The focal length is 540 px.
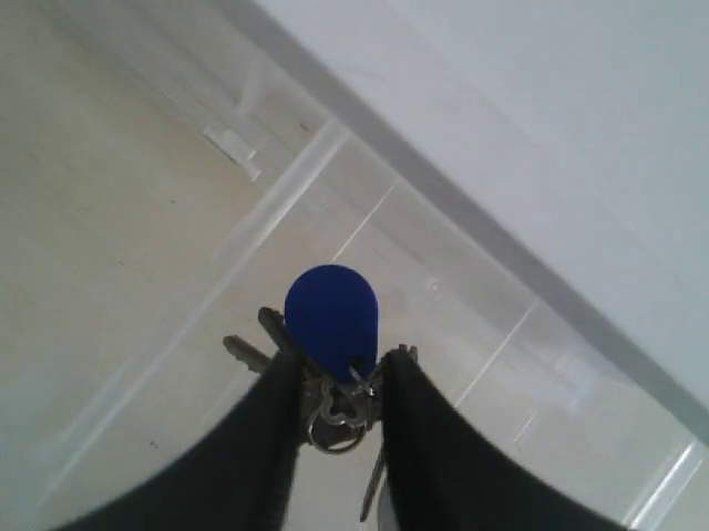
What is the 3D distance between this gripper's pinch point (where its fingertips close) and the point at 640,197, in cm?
8.0

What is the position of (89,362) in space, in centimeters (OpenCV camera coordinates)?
(-14.7, 6.6, 30.6)

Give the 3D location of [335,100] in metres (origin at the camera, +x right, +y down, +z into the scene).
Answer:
(-0.004, -0.030, 0.115)

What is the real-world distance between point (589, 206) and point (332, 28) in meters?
0.067

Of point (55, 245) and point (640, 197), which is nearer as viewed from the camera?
point (640, 197)

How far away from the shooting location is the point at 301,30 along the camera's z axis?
10.5 centimetres

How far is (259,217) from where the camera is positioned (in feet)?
1.093

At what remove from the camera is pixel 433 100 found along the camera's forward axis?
11.2cm

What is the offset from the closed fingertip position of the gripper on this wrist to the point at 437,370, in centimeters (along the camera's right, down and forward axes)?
(5.4, 4.9, 23.0)

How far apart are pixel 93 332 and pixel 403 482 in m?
0.283

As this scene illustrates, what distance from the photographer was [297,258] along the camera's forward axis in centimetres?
33.8

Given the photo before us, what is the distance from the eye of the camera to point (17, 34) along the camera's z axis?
0.998 ft

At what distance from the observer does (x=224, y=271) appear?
12.85 inches

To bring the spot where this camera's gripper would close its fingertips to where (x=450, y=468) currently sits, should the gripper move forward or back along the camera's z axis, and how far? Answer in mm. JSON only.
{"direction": "back", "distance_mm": 47}

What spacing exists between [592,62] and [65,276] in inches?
11.22

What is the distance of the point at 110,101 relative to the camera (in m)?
0.314

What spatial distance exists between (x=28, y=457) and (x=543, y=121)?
0.313 metres

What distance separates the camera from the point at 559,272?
117 mm

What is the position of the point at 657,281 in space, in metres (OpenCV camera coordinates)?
(0.068, 0.009, 0.124)

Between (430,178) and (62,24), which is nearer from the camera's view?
(430,178)

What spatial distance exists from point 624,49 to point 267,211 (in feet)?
0.779

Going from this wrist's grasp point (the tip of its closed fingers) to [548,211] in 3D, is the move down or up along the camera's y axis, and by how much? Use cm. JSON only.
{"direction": "up", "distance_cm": 3.9}

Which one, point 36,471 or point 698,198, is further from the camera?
point 36,471

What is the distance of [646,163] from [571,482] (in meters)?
0.322

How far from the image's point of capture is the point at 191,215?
0.323m
